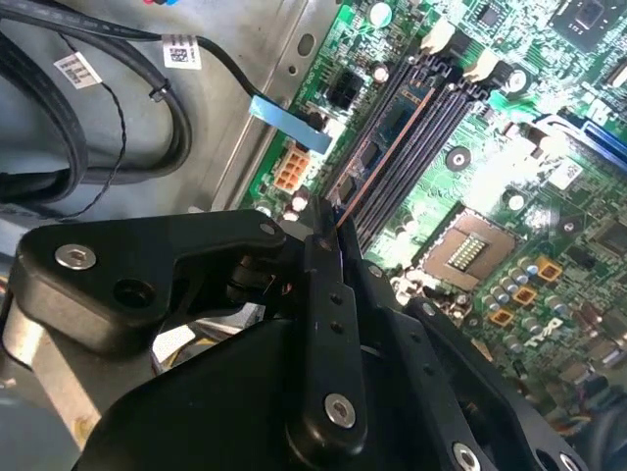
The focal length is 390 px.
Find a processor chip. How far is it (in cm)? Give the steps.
Location: (468, 249)
Edges: (448, 282), (488, 222)
Apparent size = √((488 − 448)² + (282 − 222)²) = 72 px
True size ≈ 4.0 cm
Depth = focal length × true size ÷ apparent size = 390 × 4.0 ÷ 72 = 21.7 cm
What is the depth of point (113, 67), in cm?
17.0
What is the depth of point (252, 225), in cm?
10.9
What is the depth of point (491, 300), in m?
0.224
